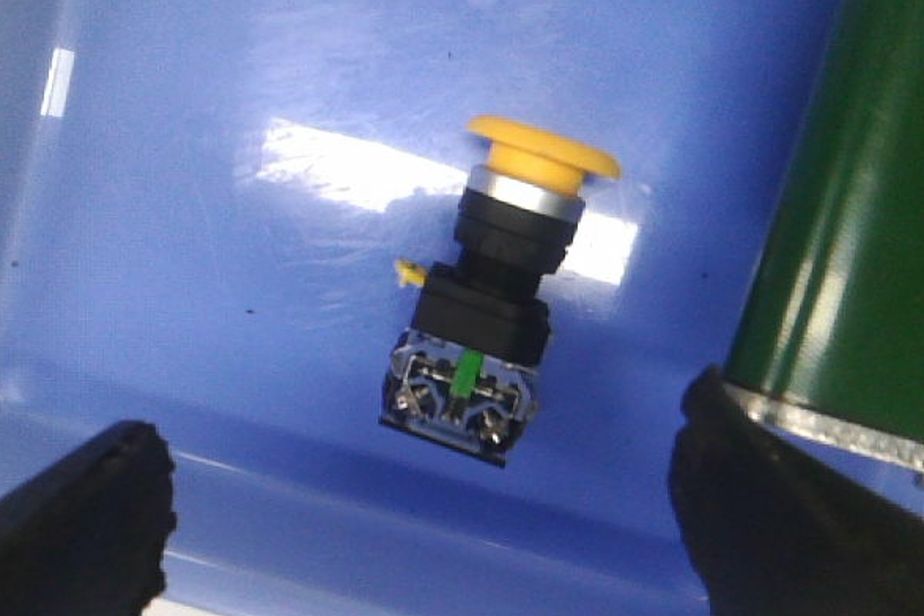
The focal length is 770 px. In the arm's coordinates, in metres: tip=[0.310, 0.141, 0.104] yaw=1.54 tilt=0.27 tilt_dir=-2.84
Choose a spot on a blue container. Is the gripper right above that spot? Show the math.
Blue container: at (188, 148)
Where the gripper would land: (439, 399)
Error right in the image ≈ -0.072 m
Error up in the image ≈ 0.059 m
Image right, in the arm's axes = (cos(yaw), sin(yaw)) = (cos(1.54), sin(1.54)) = (0.031, 1.000)
Image up, in the arm's axes = (-sin(yaw), cos(yaw)) = (-1.000, 0.031)
Move = error right · image right + error up · image up = -0.072 · (0.031, 1.000) + 0.059 · (-1.000, 0.031) = (-0.061, -0.070) m
New position = tip + move = (0.310, 0.141) + (-0.061, -0.070) = (0.249, 0.071) m
Length of the move = √((-0.061)² + (-0.070)²) = 0.093 m
Lined up (within 0.02 m)? 0.093 ≥ 0.02, so no
